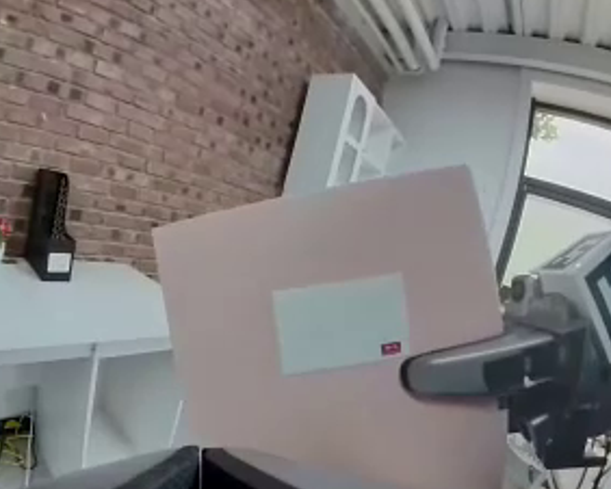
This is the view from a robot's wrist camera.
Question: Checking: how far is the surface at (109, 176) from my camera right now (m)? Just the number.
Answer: 1.042

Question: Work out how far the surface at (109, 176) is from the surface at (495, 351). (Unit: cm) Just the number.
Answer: 121.7

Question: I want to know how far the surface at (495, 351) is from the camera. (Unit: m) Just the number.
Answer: 0.200

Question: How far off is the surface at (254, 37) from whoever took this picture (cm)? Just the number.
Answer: 148.9

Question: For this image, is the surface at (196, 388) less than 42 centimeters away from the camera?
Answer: Yes.

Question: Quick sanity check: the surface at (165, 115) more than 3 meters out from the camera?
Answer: No.

